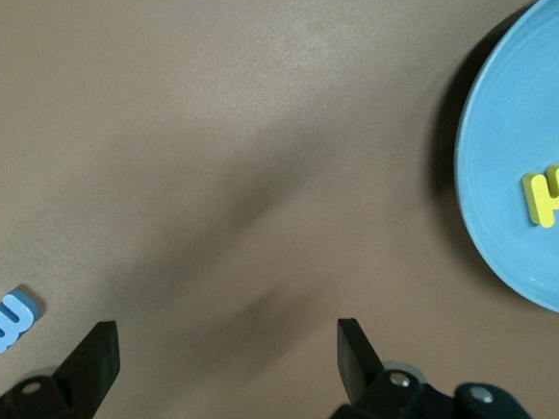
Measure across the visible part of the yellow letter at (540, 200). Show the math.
Real size ≈ 3.1 cm
Endpoints: (540, 174), (540, 226)
Size in pixels = 226 − 174 = 52 px
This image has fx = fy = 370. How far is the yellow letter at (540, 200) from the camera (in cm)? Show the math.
Depth = focal length × real size ÷ size in pixels = 370 × 3.1 ÷ 52 = 22.1 cm
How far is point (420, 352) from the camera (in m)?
0.244
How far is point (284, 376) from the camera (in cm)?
24.4
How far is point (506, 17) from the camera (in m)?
0.209
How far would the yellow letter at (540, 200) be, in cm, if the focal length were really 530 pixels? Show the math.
Depth = focal length × real size ÷ size in pixels = 530 × 3.1 ÷ 52 = 31.6 cm
